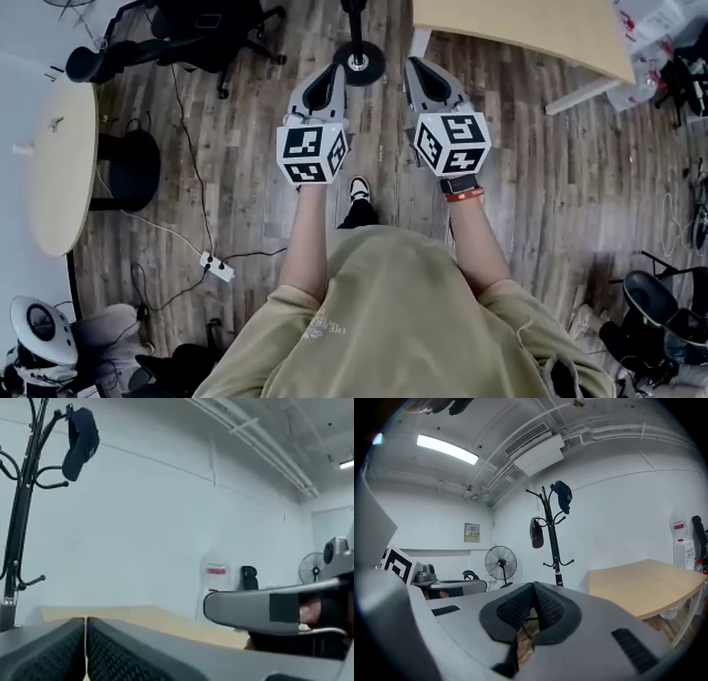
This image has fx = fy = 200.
> The spot at pixel (100, 603): less than 8 feet from camera?
yes
> Compute the depth of the coat stand at (17, 517) in camera coordinates. Use feet.
approximately 1.6 feet
> Check: the spot at pixel (82, 588) nearer than 8 feet to camera?
yes
> What distance separates the spot at pixel (4, 404) from the camera in feet?
approximately 3.3 feet
> At what distance from the camera does the spot at pixel (213, 507) appear in feet?
approximately 8.7 feet
